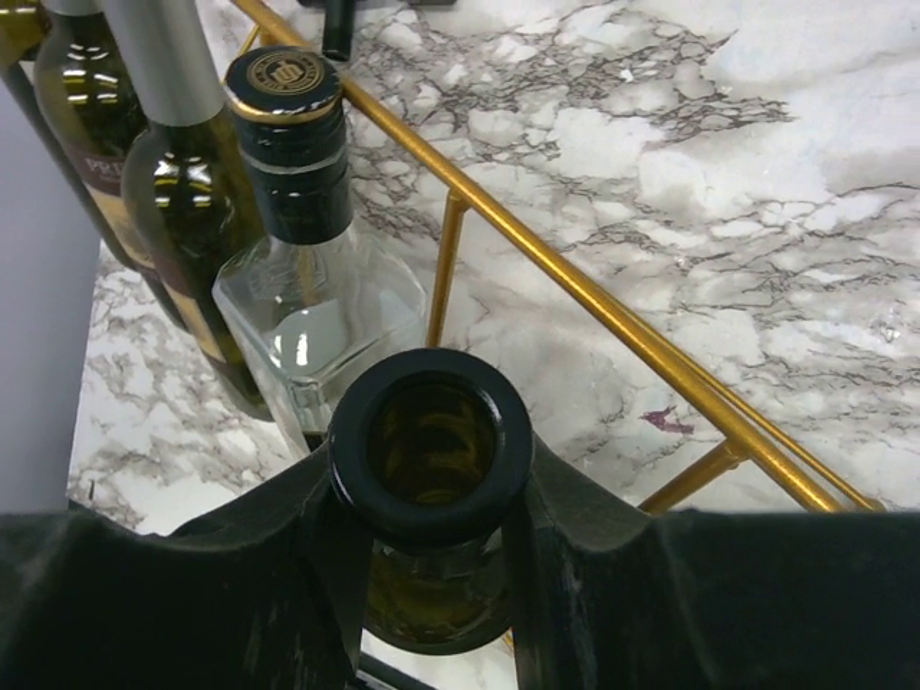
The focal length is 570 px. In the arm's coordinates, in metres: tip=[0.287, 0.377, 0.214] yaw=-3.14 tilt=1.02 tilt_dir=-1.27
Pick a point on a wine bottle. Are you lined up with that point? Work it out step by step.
Wine bottle: pixel (190, 200)
Going straight down, the gripper lands at: (605, 406)
Gap right in the picture: about -0.123 m
Gap up in the picture: about 0.086 m
Picture right, in the arm's axes = (cos(yaw), sin(yaw)) = (cos(-3.14), sin(-3.14)) = (-1.000, -0.002)
Picture up, in the arm's axes = (-sin(yaw), cos(yaw)) = (0.002, -1.000)
Move = gap right * picture right + gap up * picture up = -0.123 * (-1.000, -0.002) + 0.086 * (0.002, -1.000) = (0.123, -0.086) m
Target = tip + move = (0.287, 0.377) + (0.123, -0.086) = (0.410, 0.291) m
Distance to move = sqrt(0.123^2 + (-0.086)^2) = 0.150 m
Lined up (within 0.02 m)? 0.150 >= 0.02, so no
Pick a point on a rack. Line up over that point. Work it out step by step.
Rack: pixel (815, 488)
Going straight down, the gripper lands at: (605, 406)
Gap right in the picture: about 0.083 m
Gap up in the picture: about -0.011 m
Picture right, in the arm's axes = (cos(yaw), sin(yaw)) = (cos(-3.14), sin(-3.14)) = (-1.000, -0.002)
Picture up, in the arm's axes = (-sin(yaw), cos(yaw)) = (0.002, -1.000)
Move = gap right * picture right + gap up * picture up = 0.083 * (-1.000, -0.002) + (-0.011) * (0.002, -1.000) = (-0.083, 0.011) m
Target = tip + move = (0.287, 0.377) + (-0.083, 0.011) = (0.204, 0.388) m
Distance to move = sqrt((-0.083)^2 + 0.011^2) = 0.084 m
Lined up to begin with (within 0.02 m)? 0.084 >= 0.02, so no
